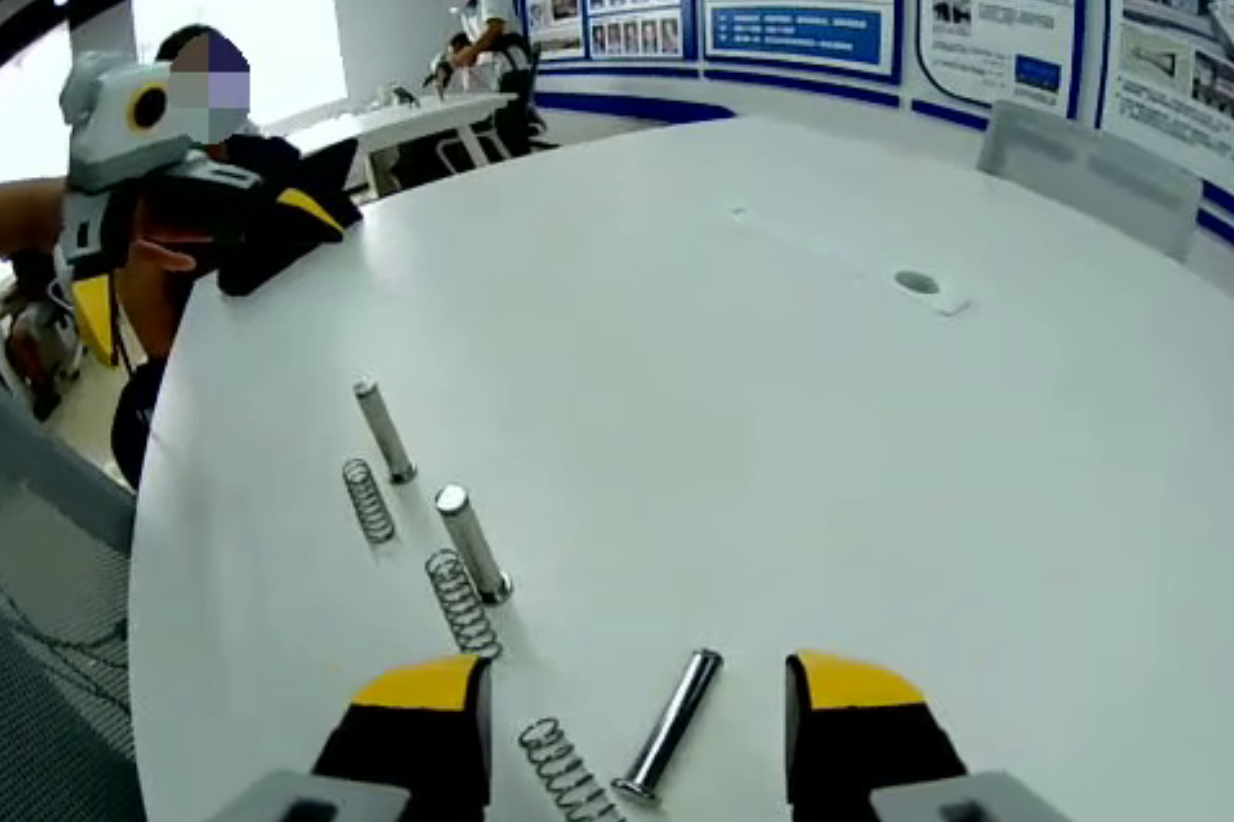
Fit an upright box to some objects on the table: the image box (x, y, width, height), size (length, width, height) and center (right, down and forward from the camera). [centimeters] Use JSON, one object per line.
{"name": "silver metal pin", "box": [435, 484, 78, 122], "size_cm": [1.3, 0.9, 5.7], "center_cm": [-5.0, 5.2, 19.0]}

